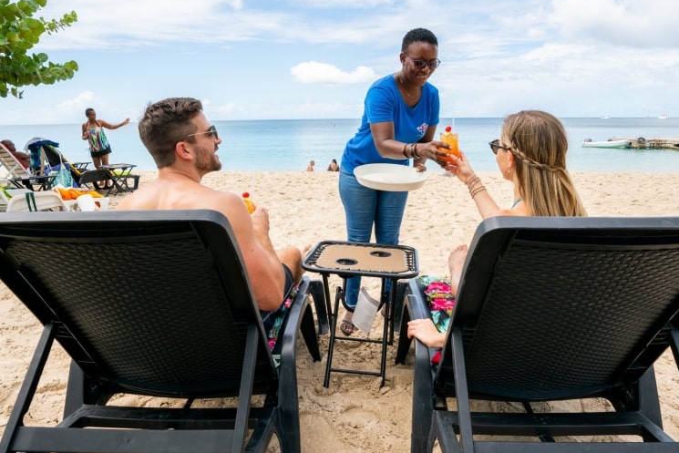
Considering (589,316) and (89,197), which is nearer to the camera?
(589,316)

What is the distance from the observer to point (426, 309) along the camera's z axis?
213 centimetres

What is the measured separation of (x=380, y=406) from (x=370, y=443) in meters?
0.26

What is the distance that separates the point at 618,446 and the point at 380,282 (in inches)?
108

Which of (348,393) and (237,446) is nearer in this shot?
(237,446)

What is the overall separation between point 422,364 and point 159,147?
4.33ft

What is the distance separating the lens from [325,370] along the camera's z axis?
2622 millimetres

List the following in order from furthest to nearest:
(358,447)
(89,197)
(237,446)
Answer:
(89,197) > (358,447) > (237,446)

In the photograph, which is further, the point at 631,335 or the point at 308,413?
the point at 308,413

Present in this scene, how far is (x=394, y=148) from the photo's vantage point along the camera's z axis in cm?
268

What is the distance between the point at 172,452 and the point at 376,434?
1.09 m

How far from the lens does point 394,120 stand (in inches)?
110

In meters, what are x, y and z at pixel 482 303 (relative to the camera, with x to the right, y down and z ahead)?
(0.42, 0.22, 1.36)

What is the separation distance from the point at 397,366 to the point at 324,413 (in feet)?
1.91

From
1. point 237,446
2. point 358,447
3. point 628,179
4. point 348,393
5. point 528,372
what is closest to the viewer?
point 237,446

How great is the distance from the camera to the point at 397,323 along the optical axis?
301 centimetres

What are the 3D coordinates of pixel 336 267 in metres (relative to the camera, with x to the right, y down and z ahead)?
(-0.01, 0.19, 2.14)

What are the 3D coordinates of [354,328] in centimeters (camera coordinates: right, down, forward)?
(10, 66, 307)

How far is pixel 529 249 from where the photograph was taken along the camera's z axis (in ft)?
3.94

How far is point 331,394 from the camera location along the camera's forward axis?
2464 mm

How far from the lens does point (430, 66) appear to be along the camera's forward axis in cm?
263

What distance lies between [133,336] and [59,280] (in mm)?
299

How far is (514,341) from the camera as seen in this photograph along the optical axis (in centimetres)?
147
